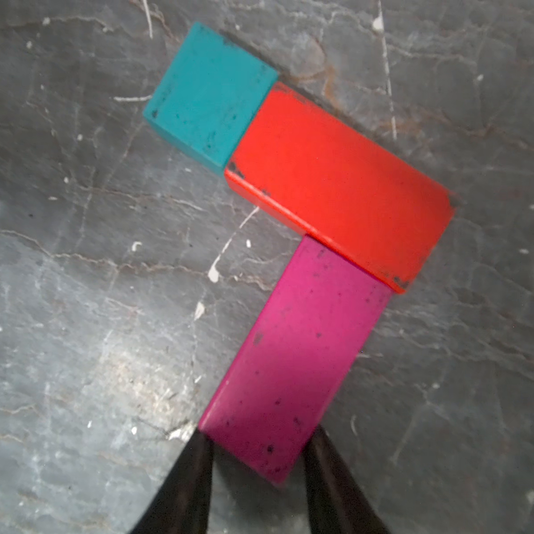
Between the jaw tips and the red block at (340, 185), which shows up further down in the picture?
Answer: The jaw tips
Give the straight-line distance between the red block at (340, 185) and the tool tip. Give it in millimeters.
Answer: 75
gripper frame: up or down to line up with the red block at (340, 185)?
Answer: up
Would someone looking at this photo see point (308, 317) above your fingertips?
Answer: Yes
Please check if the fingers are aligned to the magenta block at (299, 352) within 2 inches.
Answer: Yes
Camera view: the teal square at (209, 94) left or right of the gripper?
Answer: left
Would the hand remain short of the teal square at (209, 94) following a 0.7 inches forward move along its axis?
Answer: Yes
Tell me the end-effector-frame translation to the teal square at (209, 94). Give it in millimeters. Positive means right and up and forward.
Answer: -16, 91, 33
